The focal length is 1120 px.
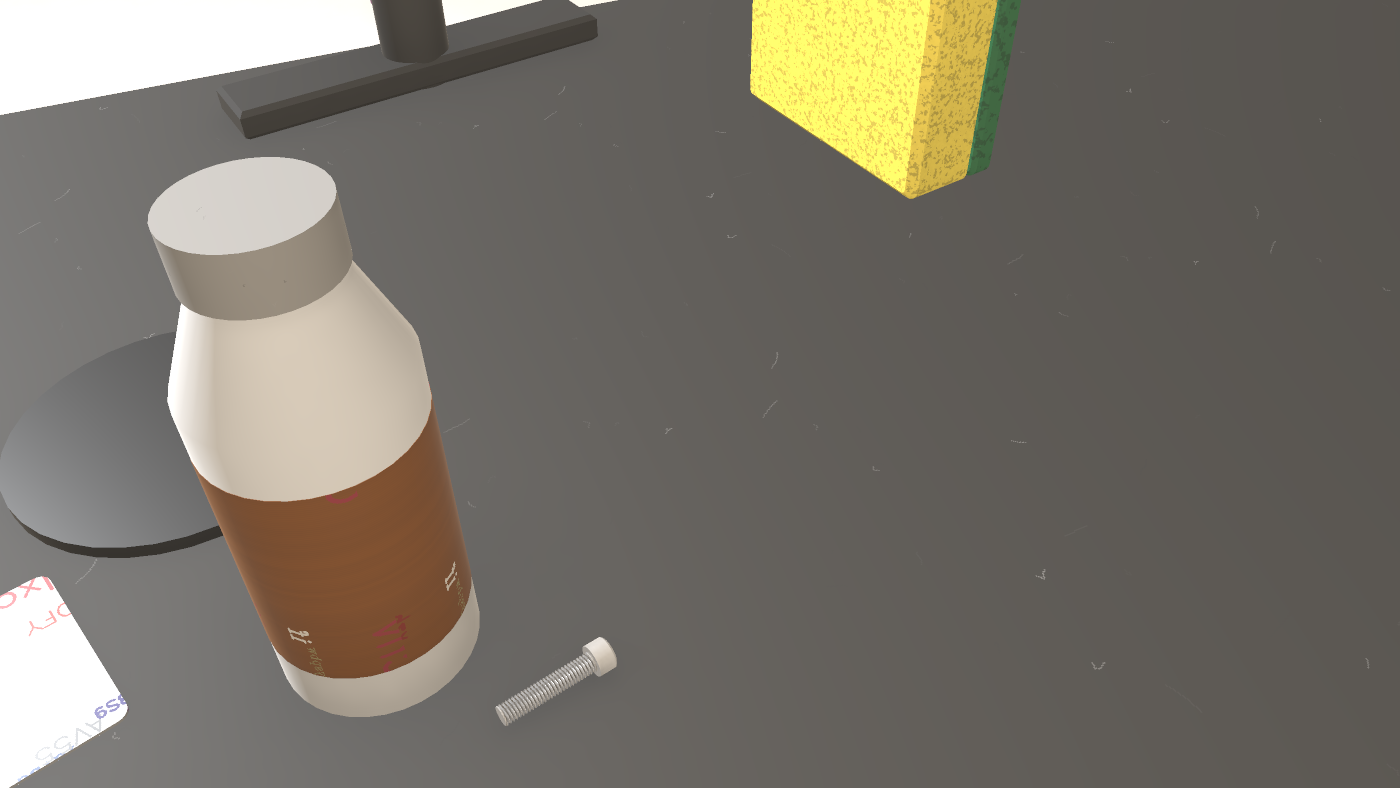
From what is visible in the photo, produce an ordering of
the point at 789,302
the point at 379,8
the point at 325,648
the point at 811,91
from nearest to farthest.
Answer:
the point at 325,648 → the point at 811,91 → the point at 789,302 → the point at 379,8

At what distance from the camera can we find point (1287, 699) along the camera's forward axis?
0.820 ft

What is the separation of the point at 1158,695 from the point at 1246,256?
0.620 ft

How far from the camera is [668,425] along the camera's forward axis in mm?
317

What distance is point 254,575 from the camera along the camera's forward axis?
220 mm

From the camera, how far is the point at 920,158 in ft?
0.773

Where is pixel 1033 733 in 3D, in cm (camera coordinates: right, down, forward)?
(7.3, 7.4, 24.4)

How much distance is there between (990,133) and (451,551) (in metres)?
0.147

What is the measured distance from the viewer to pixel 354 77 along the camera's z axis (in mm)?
452

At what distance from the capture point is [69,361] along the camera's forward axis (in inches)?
13.34

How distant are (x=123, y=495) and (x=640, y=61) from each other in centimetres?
29.0

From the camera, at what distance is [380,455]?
0.669ft

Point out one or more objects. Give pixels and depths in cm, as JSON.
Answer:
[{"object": "bolt", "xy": [563, 678], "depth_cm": 24.8}]

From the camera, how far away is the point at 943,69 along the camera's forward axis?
0.223 metres

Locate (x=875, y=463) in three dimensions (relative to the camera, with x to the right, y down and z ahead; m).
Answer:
(0.048, 0.019, 0.305)

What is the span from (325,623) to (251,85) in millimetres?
299

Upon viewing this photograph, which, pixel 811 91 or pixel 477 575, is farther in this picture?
pixel 477 575

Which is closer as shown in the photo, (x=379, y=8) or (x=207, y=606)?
(x=207, y=606)
